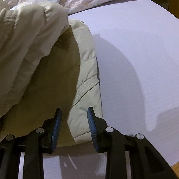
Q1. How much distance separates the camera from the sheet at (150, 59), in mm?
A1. 178 millimeters

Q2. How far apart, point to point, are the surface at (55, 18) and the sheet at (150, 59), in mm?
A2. 186 millimeters

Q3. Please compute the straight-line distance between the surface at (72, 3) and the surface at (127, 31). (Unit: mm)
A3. 233 millimeters

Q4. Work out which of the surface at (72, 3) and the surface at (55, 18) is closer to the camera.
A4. The surface at (55, 18)

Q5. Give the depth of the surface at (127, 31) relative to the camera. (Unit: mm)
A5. 221 millimeters

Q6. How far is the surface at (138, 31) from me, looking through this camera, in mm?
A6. 212 millimeters

